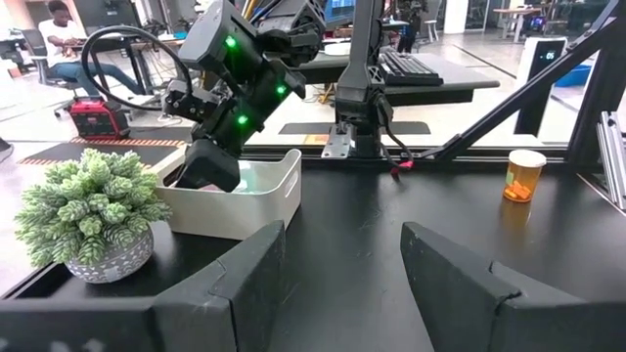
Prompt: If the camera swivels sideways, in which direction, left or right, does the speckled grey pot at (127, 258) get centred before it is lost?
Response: Left.

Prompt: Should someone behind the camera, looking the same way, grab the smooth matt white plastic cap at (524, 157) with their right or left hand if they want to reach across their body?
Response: Left.

